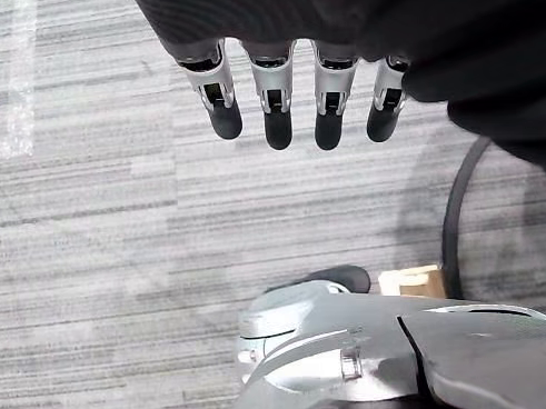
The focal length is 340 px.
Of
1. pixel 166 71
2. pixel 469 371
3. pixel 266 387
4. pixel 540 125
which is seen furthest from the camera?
pixel 166 71

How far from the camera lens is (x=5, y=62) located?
0.795 metres

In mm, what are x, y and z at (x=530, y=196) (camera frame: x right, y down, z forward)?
(447, -15, 540)

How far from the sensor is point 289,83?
0.151 meters

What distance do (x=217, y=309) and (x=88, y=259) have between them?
0.255 metres

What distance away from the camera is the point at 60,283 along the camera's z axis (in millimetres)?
643

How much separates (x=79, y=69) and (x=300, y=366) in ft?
2.655

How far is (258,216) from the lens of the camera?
61.4 cm

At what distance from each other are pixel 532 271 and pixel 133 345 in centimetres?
68.3

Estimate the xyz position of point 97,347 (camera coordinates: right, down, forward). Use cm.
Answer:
(-29.8, 24.6, 60.4)

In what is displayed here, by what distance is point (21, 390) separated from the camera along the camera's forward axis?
0.605 meters

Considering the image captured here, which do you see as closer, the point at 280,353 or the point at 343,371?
the point at 343,371

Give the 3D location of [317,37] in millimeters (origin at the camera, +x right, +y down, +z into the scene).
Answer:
(12, -43, 89)

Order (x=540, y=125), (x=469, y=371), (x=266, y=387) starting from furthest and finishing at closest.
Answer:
(x=266, y=387), (x=469, y=371), (x=540, y=125)

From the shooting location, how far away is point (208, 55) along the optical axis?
0.346ft

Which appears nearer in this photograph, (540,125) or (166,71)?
(540,125)

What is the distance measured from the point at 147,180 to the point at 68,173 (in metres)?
0.156

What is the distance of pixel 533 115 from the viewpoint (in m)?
0.068

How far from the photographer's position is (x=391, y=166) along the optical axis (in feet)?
1.957

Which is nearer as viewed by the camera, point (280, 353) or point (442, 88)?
point (442, 88)

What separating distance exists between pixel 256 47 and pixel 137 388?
628 mm

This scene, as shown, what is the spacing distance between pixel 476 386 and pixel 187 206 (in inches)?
23.50

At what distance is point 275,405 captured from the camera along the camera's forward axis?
0.144 meters
